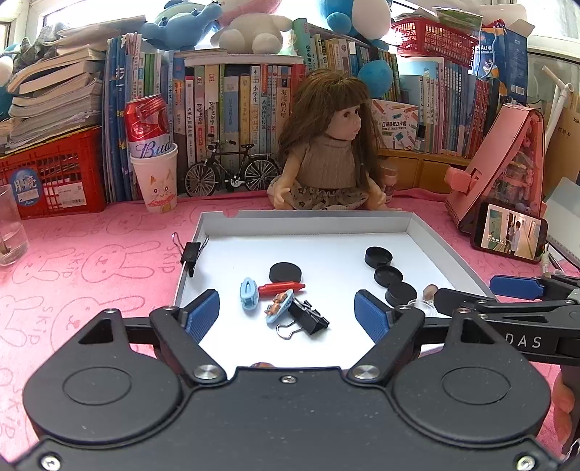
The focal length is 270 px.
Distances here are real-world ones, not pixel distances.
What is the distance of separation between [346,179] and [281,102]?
185mm

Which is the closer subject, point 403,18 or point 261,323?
point 261,323

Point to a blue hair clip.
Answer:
[249, 292]

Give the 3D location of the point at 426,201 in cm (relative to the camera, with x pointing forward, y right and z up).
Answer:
(51.6, 28.9, 5.6)

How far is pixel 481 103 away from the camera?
1.692ft

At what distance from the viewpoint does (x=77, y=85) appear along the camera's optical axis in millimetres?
287

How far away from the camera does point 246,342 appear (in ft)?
0.680

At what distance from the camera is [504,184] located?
0.350 m

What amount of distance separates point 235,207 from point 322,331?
271mm

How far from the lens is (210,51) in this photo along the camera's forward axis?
38.3 cm

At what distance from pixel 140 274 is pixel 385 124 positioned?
0.488 metres

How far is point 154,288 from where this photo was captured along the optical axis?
25.4cm

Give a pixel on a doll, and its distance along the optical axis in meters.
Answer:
[326,159], 0.406 meters

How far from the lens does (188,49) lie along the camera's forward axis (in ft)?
1.299

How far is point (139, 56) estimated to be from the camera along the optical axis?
0.326 m

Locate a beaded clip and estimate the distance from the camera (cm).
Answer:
[277,308], 22.5 cm

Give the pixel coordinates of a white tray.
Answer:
[308, 221]

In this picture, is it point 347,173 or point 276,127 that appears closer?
point 347,173

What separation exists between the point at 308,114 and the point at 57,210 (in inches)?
19.02

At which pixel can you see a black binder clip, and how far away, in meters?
(308, 319), 0.218 meters

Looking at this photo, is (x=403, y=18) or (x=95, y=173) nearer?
(x=95, y=173)

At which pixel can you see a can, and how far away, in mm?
[147,125], 323 mm

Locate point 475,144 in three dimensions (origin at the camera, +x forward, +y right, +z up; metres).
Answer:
(0.576, 0.504, 0.228)
